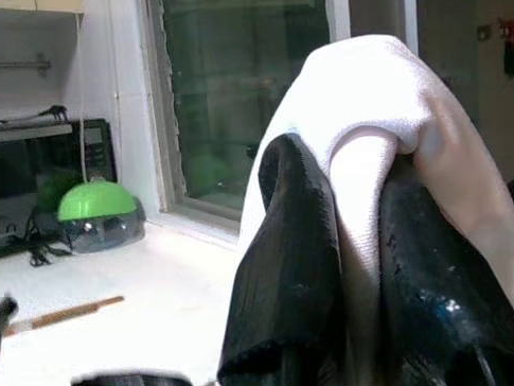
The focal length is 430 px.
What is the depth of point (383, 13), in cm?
64.4
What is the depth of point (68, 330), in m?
0.647
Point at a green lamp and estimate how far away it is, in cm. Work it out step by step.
Pixel: (99, 208)
Edges: (89, 183), (107, 248)
Span in pixels = √((107 - 89)² + (248 - 183)²) = 67 px
Actual span ≈ 16.1 cm
Depth = focal length × actual span / span in pixels = 430 × 16.1 / 67 = 103.3 cm
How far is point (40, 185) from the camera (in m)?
1.096
